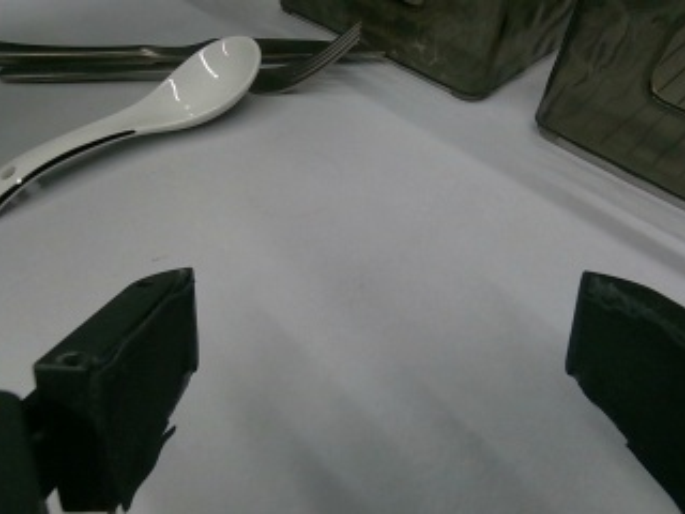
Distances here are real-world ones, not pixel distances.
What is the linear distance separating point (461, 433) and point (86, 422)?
95 mm

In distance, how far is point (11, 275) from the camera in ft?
0.527

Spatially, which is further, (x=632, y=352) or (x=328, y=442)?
(x=328, y=442)

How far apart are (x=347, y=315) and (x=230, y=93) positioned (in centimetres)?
11.6

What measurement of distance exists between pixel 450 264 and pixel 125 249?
11.6cm

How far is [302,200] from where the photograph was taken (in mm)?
180

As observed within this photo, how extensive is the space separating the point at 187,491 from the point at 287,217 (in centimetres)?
9.6

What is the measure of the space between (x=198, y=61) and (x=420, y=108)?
10.4cm

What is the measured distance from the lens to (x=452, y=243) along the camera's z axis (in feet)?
0.539

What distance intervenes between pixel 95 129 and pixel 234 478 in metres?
0.151

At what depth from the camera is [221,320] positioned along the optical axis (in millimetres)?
147

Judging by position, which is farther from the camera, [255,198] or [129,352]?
[255,198]

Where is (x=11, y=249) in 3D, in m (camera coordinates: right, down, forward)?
(-0.121, -0.003, 0.168)

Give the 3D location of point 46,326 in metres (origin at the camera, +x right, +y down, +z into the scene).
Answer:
(-0.095, 0.022, 0.147)

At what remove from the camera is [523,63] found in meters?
0.224

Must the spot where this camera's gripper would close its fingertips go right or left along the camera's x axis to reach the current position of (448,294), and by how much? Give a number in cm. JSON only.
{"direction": "right", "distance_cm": 2.7}

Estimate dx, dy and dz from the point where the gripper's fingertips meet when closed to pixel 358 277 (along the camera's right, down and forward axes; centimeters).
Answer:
(-0.2, 0.0, 4.4)

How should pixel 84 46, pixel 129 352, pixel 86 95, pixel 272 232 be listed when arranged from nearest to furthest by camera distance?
pixel 129 352 < pixel 272 232 < pixel 86 95 < pixel 84 46

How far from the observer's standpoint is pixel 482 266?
15.8cm

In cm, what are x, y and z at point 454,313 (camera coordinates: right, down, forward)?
(3.5, 1.8, 14.7)

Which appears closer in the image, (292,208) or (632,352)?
(632,352)

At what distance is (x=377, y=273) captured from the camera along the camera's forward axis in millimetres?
157

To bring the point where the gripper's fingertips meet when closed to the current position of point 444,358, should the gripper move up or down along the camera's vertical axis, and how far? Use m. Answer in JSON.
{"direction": "down", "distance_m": 0.023}

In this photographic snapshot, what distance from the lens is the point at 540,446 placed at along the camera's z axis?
0.121 meters

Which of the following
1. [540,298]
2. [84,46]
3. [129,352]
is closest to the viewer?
[129,352]

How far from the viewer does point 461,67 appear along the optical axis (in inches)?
8.18

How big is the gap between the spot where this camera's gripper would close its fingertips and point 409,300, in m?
0.041
